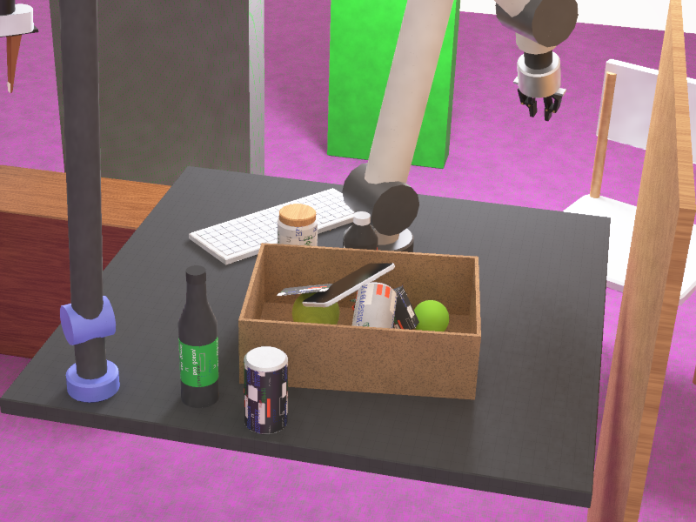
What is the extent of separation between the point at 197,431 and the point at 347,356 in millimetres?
263

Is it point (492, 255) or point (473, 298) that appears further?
point (492, 255)

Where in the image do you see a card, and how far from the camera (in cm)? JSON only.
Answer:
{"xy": [304, 290], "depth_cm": 206.9}

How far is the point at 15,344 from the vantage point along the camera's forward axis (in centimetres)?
341.7

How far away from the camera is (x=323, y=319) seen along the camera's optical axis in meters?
2.067

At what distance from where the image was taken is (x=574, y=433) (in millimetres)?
1897

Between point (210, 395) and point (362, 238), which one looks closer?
point (210, 395)

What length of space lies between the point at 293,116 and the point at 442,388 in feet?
10.505

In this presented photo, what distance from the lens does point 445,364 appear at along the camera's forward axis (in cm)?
193.9

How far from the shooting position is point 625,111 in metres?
3.242

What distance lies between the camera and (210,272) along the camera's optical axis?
90.58 inches

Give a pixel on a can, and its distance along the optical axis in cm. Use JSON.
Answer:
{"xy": [265, 390], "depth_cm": 182.7}

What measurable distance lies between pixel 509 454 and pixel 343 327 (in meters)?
0.321

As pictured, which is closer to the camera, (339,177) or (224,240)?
(224,240)

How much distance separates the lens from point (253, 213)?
97.98 inches

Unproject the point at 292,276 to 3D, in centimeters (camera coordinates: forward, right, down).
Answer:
(217.7, -9.8, 2.7)

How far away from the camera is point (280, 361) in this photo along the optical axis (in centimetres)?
182.8

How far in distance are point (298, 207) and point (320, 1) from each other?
4.395 m

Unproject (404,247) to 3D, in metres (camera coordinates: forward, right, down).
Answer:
(2.341, 0.109, -0.026)
